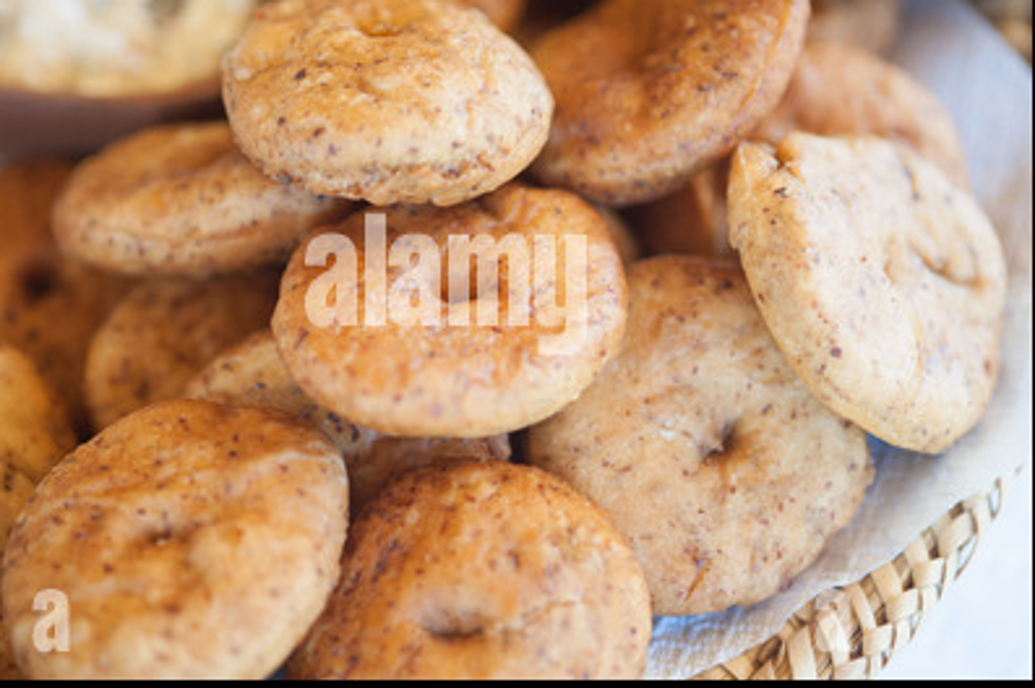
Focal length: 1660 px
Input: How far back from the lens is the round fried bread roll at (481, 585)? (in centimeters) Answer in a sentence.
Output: The round fried bread roll at (481, 585) appears at a camera distance of 37.1 centimeters.
